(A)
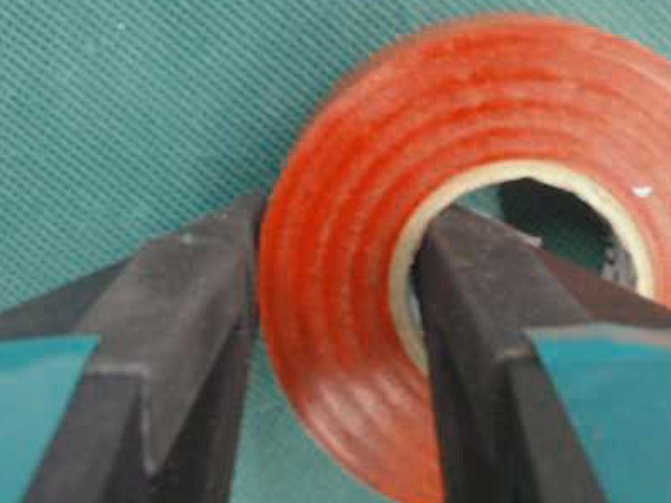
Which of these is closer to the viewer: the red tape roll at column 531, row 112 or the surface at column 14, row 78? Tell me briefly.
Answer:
The red tape roll at column 531, row 112 is nearer the lens.
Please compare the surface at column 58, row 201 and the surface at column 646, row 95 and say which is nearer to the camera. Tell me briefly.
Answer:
That would be the surface at column 646, row 95.
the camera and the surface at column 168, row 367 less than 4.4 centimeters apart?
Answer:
nope
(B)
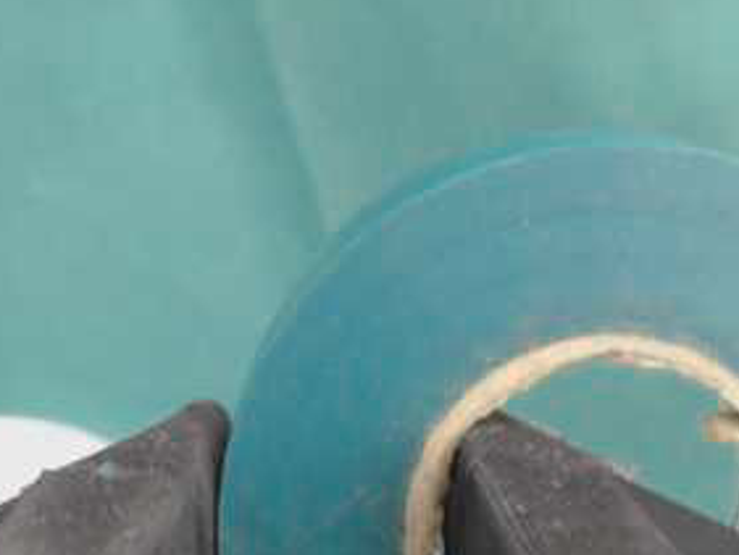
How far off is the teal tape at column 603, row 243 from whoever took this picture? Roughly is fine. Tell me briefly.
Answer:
I'd say 13 centimeters.
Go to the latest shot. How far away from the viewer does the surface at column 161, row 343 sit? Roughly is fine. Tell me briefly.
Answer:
Somewhere near 35 centimeters.
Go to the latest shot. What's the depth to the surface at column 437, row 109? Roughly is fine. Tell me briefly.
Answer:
35 centimeters from the camera.
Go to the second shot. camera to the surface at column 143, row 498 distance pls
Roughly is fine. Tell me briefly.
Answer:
Roughly 13 centimeters from the viewpoint.
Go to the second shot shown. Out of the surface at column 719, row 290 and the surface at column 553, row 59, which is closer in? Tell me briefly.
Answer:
The surface at column 719, row 290 sits closer.
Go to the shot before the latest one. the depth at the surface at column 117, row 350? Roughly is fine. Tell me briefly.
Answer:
The camera is 9 centimeters from the surface at column 117, row 350.
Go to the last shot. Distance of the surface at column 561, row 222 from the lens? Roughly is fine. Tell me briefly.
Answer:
13 centimeters or so.
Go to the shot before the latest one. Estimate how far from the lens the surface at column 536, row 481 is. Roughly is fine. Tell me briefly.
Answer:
Somewhere near 7 centimeters.
